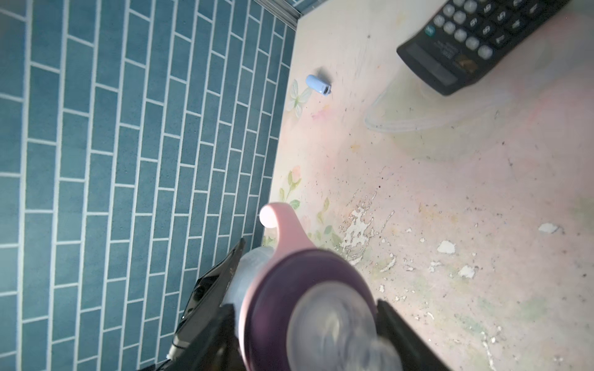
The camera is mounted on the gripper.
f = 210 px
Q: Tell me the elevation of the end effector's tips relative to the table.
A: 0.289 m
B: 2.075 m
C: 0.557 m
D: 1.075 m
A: A
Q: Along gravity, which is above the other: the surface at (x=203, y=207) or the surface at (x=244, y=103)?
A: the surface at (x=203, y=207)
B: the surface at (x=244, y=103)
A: A
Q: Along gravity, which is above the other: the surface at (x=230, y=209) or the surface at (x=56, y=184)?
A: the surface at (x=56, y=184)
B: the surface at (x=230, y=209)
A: A
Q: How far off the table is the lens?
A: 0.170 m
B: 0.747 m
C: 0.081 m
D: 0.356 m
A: D
